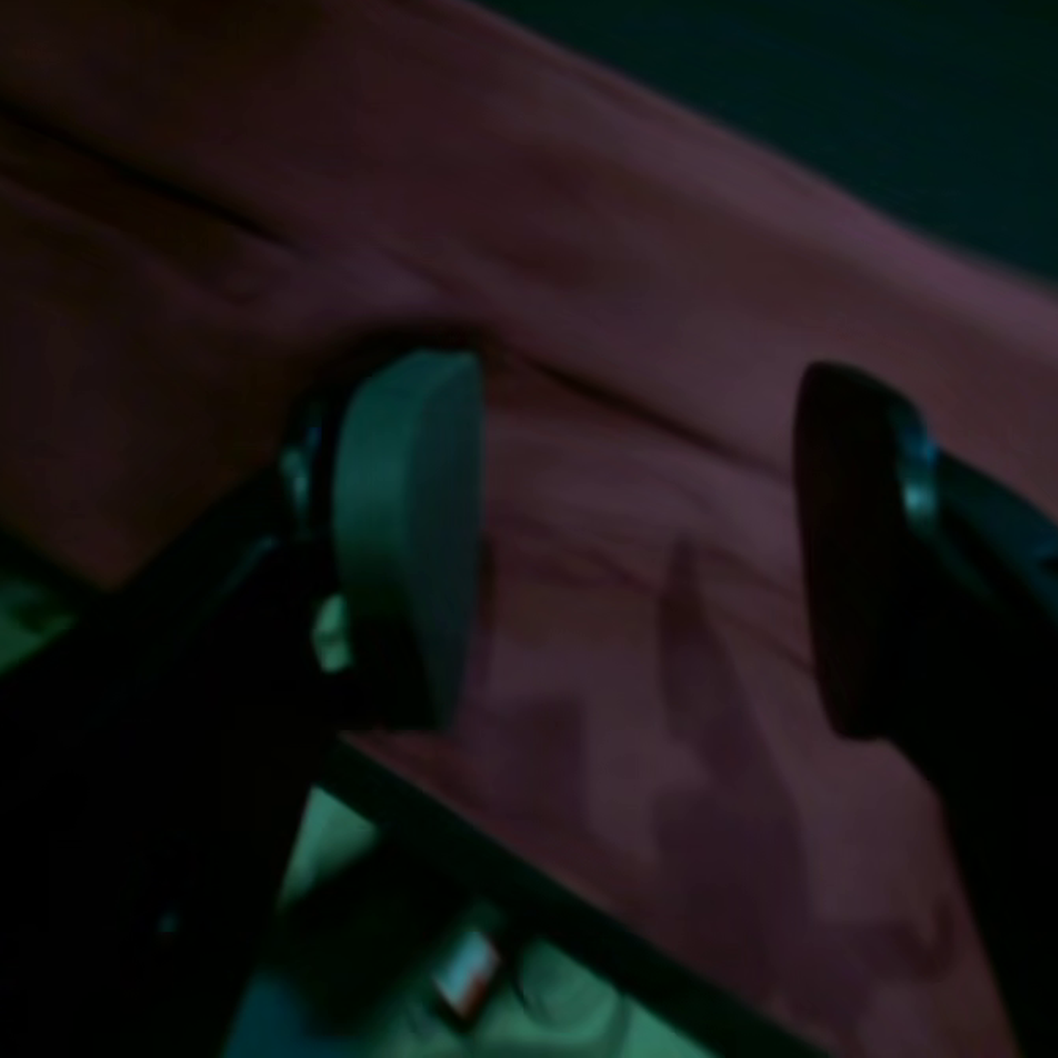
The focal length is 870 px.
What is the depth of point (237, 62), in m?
0.267
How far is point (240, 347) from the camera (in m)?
0.253
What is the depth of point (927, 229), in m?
0.230
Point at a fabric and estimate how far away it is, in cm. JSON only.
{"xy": [193, 161], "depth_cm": 26.6}
